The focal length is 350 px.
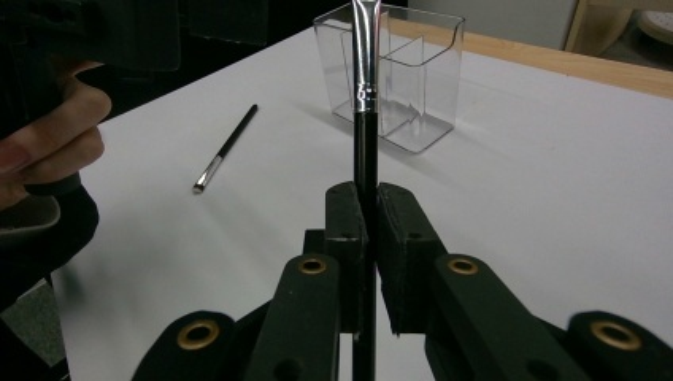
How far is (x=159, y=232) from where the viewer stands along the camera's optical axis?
29.7 centimetres

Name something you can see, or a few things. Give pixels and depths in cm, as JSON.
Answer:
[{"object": "silver ferrule", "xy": [365, 72], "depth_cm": 8.6}]

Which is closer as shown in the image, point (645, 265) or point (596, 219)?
point (645, 265)

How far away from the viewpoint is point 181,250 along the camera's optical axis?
0.915 ft

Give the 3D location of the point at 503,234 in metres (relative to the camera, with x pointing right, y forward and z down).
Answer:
(0.117, 0.240, 0.031)

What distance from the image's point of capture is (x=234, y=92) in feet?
1.532

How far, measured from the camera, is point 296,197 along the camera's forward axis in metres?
0.301

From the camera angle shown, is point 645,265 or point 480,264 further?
point 645,265

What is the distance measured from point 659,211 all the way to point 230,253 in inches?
12.00

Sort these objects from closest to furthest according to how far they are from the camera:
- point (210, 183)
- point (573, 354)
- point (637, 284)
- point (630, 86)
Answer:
point (573, 354) < point (637, 284) < point (210, 183) < point (630, 86)

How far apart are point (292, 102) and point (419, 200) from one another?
0.728ft

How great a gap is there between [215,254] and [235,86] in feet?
0.951

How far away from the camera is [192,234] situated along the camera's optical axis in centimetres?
28.9

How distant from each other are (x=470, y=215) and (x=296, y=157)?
0.560 feet

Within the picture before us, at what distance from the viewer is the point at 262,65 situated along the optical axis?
20.42 inches

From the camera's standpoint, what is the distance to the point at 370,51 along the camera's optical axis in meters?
0.086

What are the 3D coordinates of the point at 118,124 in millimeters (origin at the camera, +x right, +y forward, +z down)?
(-289, 456, -87)

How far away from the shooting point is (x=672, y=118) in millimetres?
294
